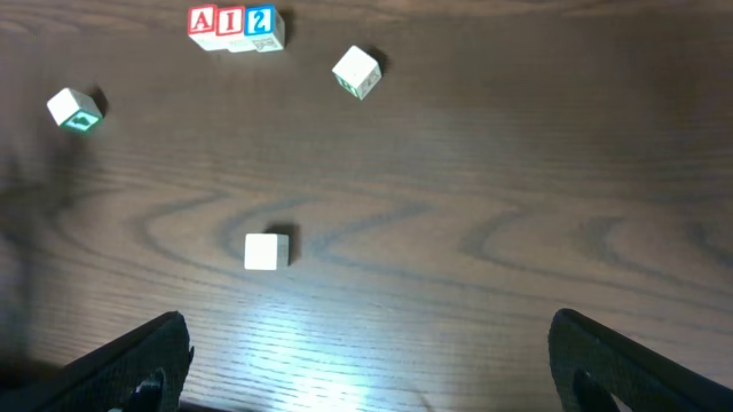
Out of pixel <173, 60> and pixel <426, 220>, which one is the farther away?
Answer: pixel <173, 60>
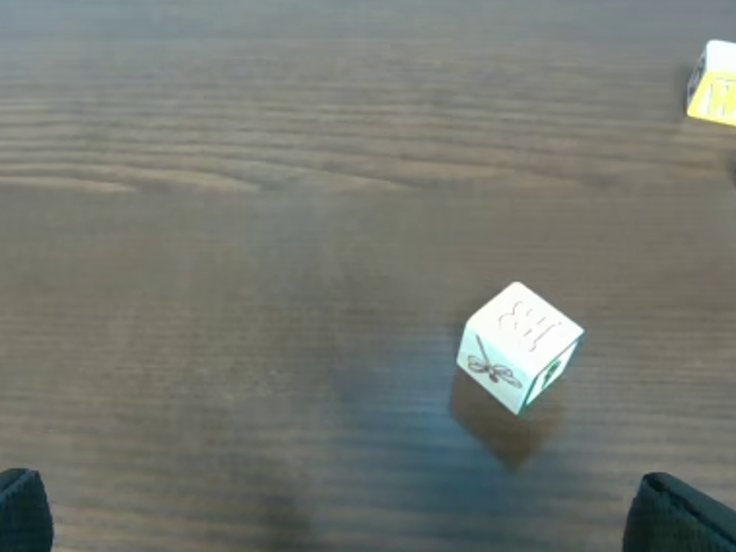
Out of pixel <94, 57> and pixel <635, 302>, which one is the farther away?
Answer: pixel <94, 57>
